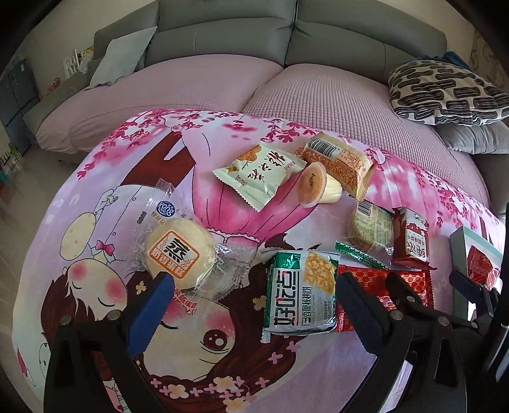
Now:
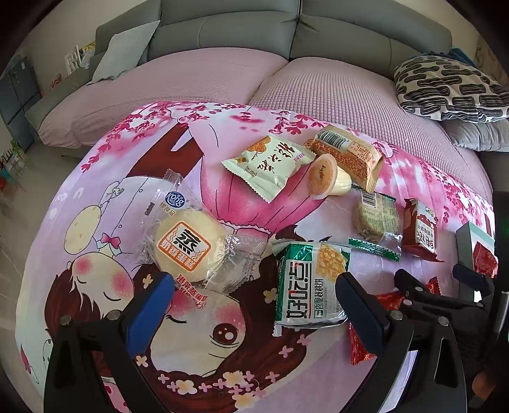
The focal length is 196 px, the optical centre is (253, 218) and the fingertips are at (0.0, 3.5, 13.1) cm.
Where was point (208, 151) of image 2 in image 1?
[200, 160]
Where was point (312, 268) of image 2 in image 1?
[299, 276]
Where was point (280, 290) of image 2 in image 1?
[268, 298]
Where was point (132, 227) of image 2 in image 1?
[125, 235]
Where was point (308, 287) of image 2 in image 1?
[295, 294]
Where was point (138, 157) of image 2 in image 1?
[132, 165]
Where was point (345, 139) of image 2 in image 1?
[335, 147]
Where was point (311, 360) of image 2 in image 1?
[301, 366]
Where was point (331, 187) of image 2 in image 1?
[321, 196]
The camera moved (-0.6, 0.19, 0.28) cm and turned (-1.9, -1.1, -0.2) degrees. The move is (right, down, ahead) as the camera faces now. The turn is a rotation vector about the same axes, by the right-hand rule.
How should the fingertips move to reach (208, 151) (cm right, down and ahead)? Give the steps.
Same point in image 1: (200, 160)
Lens distortion: small
Without the rotation = (200, 160) rotated by (1.9, 1.1, 0.2) degrees = (204, 153)
Disparity in x = 204 - 208 = -4 px, too small to triangulate
Depth by eye ~ 21.7 cm
Right of the camera ~ -5.3 cm
Down from the camera ~ -7.9 cm
From the fingertips = (right, down, depth) - fingertips = (-5.3, -7.9, 21.7) - (0.0, 3.5, 13.1) = (-5.3, -11.4, 8.6) cm
Between the fingers? no
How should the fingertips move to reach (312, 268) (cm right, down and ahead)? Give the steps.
Same point in image 1: (299, 276)
Lens distortion: small
Without the rotation = (299, 276) rotated by (1.9, 1.1, 0.2) degrees = (302, 269)
Disparity in x = 302 - 312 = -10 px
Pixels from centre = 302 - 253 = 49 px
Depth = (focal length * move right - pixels from centre * move ahead) / disparity = (196 * (-0.6) - 49 * 0.28) / (-10) = (-117.6 - 13.72) / (-10) = -131.32 / (-10) = 13.1 cm
Right of the camera ~ 4.2 cm
Down from the camera ~ 3.5 cm
From the fingertips = (right, down, depth) - fingertips = (4.2, 3.5, 13.1) - (0.0, 3.5, 13.1) = (4.2, 0.0, 0.0) cm
Between the fingers? maybe
